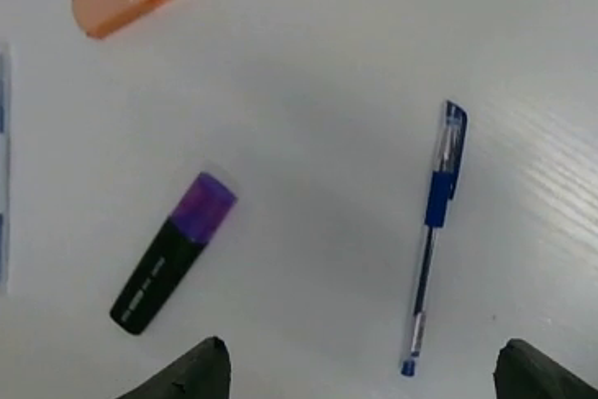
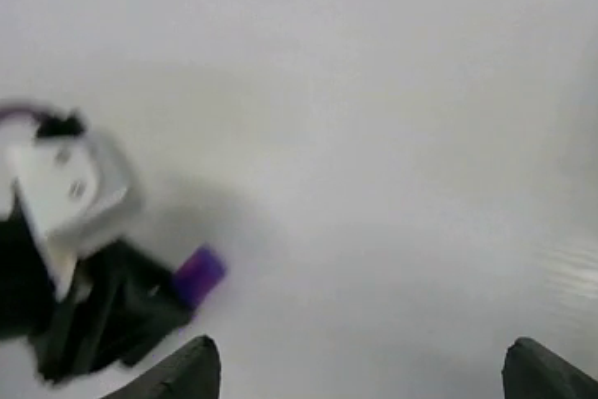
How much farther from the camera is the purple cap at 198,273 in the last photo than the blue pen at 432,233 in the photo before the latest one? 6.8 centimetres
